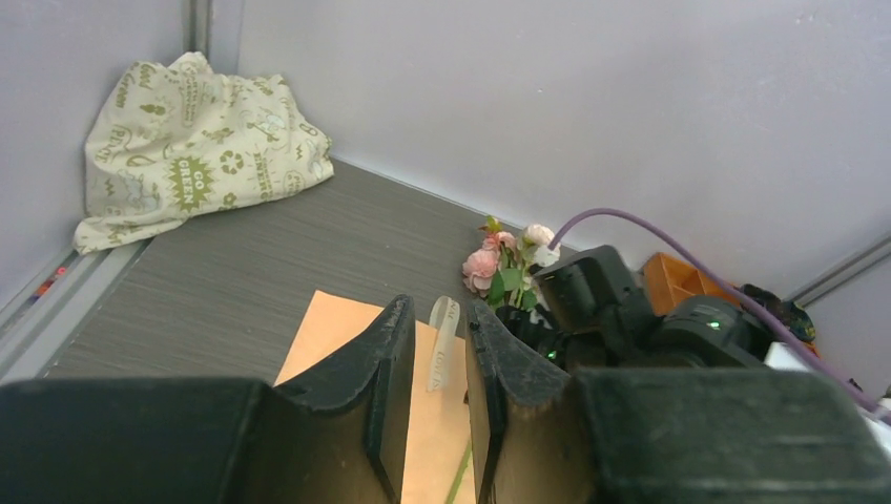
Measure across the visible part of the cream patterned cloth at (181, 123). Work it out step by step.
Actual span: about 16.7 cm
Opposite edges: (164, 66), (208, 212)
Apparent span = sqrt((208 - 164)^2 + (212 - 66)^2) = 152 px
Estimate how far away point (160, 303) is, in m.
0.483
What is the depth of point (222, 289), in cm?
52.2
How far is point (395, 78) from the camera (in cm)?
67.7
